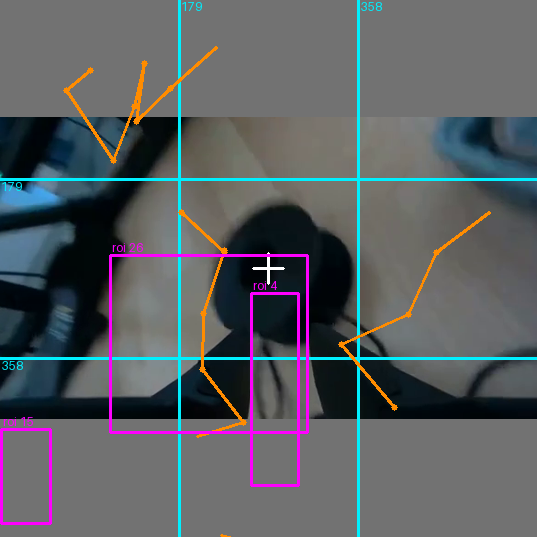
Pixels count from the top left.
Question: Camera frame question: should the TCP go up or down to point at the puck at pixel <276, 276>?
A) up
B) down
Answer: A

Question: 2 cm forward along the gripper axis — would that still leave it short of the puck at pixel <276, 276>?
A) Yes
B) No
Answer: A

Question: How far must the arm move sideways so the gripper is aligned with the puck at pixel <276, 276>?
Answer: 0.1 cm to the left

